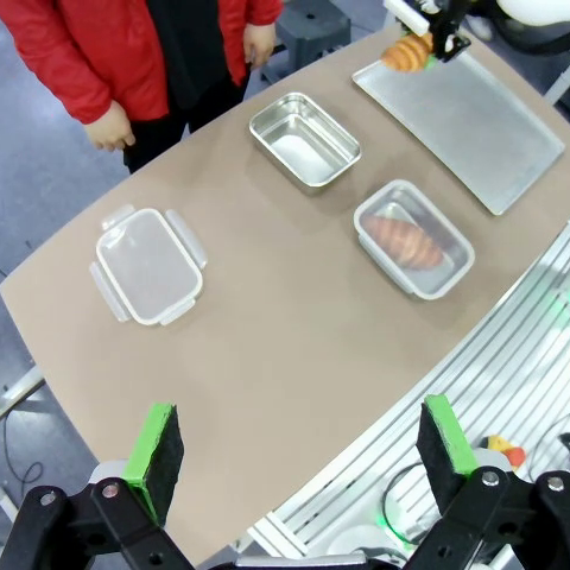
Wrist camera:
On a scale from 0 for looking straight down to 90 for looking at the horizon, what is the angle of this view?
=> ~16 deg
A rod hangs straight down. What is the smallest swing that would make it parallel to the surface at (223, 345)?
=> ~90 deg
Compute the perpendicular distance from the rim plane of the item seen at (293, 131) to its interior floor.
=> ~47 millimetres
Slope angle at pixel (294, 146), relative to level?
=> ~3 deg
